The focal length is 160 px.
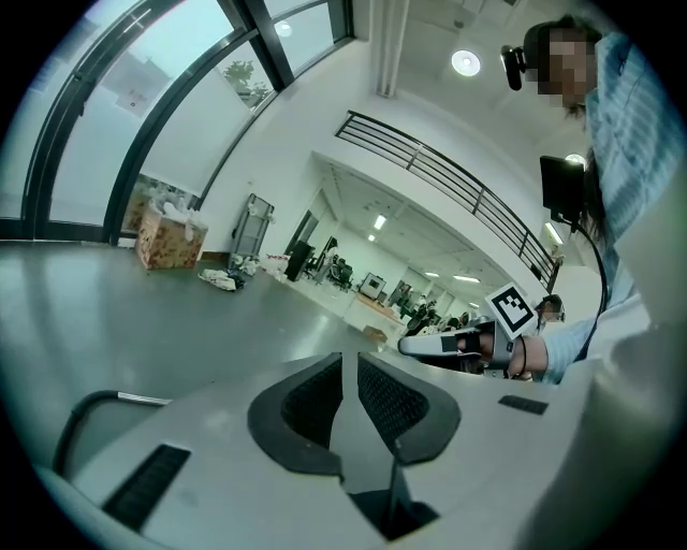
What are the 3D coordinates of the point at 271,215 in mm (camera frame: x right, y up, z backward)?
(-1240, 1000, -2448)

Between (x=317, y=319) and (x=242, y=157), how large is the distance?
2.350m

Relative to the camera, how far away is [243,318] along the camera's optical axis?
1.321 m

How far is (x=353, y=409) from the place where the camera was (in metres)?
0.982

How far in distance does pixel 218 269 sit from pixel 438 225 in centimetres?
399.3

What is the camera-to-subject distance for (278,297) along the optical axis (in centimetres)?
220.1

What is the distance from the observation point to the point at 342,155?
8.114 feet

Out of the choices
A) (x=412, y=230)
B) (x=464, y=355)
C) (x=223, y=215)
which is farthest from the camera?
(x=412, y=230)

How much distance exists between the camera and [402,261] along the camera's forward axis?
6.215 m

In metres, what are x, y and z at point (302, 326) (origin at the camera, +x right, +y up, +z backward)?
(-0.522, -0.592, -1.839)

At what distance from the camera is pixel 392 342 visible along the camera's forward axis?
10.785ft

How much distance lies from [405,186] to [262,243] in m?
2.743

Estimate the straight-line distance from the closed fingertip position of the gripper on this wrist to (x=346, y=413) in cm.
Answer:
121.2

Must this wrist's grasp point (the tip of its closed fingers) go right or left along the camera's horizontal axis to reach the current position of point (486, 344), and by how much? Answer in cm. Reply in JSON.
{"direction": "right", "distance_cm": 16.8}

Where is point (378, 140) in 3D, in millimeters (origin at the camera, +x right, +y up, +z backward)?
(606, 2577, -2525)

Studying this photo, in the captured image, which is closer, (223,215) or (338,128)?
(223,215)

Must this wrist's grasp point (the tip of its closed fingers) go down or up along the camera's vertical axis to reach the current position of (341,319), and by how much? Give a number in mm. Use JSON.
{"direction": "down", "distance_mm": 707}

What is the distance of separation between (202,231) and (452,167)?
4.069m

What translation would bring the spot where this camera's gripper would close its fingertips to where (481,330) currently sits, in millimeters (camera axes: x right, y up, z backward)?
(164, -16, -57)

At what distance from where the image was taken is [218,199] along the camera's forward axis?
1595 millimetres

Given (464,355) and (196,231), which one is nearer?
(464,355)

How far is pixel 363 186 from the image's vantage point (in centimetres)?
348.2

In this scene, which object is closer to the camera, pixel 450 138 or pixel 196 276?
pixel 196 276

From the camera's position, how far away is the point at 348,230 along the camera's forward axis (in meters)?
6.267

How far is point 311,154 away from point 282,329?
3.064 meters

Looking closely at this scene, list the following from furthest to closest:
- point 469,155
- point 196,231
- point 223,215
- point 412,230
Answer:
point 412,230, point 469,155, point 223,215, point 196,231

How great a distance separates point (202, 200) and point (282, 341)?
1.931 metres
